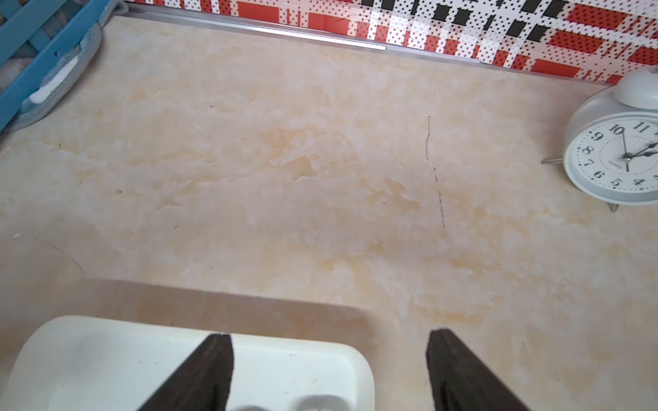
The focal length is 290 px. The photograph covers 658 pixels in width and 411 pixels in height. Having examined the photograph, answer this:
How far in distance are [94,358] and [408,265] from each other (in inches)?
11.84

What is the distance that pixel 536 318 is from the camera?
297 millimetres

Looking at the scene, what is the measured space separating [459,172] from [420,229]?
0.092 metres

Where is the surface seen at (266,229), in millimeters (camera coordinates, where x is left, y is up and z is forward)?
(67, -23, 311)

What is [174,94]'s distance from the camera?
14.60 inches

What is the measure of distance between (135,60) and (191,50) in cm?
7.5

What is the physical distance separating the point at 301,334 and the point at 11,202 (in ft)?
1.102

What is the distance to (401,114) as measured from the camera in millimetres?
384

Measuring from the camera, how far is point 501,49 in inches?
17.63

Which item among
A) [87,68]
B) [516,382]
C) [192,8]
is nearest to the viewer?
[516,382]

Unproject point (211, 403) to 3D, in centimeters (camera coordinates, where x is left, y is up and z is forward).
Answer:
(3.4, -5.3, 8.5)

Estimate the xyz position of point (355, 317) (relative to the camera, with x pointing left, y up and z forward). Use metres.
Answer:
(-0.025, -0.100, 0.284)

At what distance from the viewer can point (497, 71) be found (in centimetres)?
43.0

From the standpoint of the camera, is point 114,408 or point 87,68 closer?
point 114,408

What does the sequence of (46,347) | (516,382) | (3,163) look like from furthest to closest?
1. (3,163)
2. (516,382)
3. (46,347)

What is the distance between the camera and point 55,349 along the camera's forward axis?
23.7cm

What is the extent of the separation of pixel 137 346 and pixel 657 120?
499 mm

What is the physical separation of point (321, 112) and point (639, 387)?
41.6 centimetres

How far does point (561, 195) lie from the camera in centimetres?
35.4

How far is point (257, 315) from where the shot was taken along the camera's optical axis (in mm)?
279

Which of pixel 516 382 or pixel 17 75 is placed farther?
pixel 17 75

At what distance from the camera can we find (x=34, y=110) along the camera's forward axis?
1.093ft

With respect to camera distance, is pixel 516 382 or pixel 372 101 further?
pixel 372 101
